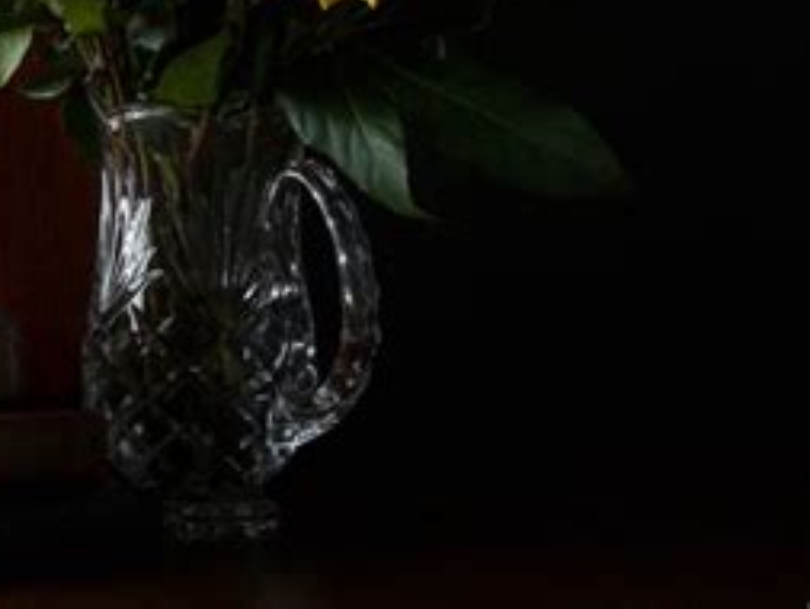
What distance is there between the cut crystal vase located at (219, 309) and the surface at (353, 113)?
0.11 m
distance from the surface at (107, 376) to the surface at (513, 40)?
0.53 m
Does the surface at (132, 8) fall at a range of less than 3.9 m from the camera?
Yep
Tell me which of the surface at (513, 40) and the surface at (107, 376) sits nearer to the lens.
The surface at (107, 376)
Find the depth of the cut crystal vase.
1.77 m
